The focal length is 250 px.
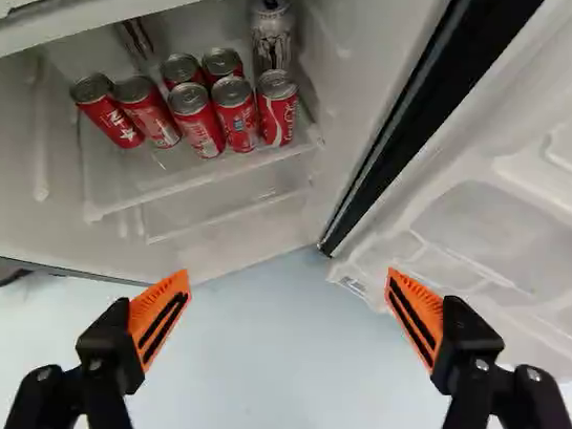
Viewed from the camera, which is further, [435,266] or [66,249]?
[66,249]

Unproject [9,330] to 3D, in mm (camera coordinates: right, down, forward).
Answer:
(-782, 330, 674)

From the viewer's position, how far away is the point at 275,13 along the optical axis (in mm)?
315

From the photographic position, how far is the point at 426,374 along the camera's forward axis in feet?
2.11

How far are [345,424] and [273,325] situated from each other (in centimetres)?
29.2

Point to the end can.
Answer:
(107, 112)

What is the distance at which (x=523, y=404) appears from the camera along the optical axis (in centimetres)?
9.2

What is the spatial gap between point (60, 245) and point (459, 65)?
45.9cm

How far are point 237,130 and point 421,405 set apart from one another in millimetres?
776

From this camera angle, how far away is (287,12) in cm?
32.0

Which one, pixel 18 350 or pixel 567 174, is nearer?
pixel 567 174

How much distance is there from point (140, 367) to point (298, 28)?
1.389 feet

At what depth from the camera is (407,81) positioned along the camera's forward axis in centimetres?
22.6

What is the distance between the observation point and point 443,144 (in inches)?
8.47

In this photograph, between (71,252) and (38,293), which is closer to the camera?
(71,252)

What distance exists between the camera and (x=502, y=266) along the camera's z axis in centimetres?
22.4

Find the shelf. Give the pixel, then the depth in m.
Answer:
(200,178), 0.408 m

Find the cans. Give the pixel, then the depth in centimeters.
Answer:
(237,114), 34.3 centimeters

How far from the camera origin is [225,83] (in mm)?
341

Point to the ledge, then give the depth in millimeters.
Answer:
[128, 6], 189 millimeters

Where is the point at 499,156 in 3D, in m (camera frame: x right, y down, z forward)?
(0.125, -0.034, 0.147)
